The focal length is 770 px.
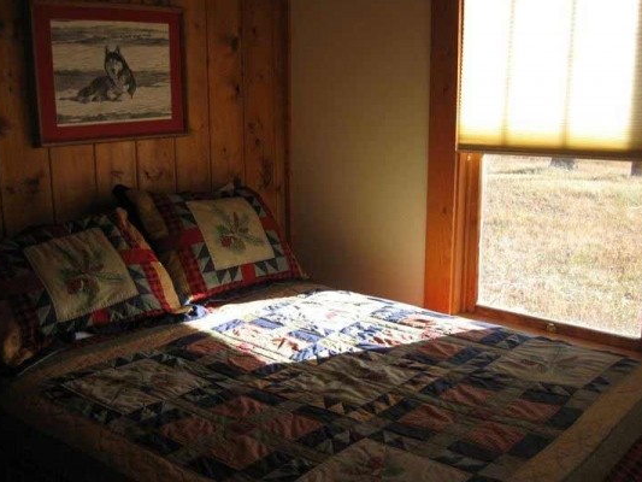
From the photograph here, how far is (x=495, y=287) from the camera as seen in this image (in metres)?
3.12

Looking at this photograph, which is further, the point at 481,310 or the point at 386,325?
the point at 481,310

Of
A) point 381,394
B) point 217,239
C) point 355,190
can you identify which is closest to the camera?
point 381,394

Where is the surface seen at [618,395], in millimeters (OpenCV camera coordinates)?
(783, 407, 2007)

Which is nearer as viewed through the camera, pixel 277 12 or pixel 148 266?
pixel 148 266

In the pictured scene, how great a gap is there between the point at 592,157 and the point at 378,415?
4.31 ft

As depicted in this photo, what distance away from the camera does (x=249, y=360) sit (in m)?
2.30

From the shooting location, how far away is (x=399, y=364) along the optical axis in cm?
225

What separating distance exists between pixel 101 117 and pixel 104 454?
1.47 metres

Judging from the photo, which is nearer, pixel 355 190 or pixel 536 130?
pixel 536 130

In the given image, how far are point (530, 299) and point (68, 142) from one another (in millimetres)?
1858

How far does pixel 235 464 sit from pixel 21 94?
1617 millimetres

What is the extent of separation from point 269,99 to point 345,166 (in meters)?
0.48

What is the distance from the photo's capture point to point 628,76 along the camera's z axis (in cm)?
255

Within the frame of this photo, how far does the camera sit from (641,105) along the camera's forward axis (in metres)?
2.55

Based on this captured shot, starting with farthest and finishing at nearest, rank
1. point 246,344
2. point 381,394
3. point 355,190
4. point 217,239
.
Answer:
point 355,190 > point 217,239 > point 246,344 > point 381,394

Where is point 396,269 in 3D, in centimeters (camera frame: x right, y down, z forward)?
(33, 12, 333)

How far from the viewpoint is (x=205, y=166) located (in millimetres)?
3295

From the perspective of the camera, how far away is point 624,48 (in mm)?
2546

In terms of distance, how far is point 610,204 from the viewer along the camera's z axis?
2.76 meters

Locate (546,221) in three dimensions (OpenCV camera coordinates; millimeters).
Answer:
(863, -76, 2924)

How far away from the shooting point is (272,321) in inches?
104

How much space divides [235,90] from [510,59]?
1203mm
